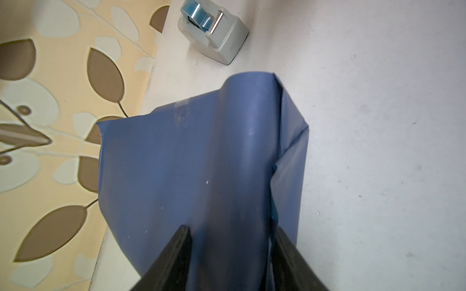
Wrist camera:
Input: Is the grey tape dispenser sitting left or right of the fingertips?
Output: Left
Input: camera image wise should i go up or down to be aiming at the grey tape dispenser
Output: Up
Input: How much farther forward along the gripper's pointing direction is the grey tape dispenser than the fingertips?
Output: Approx. 7.0 in
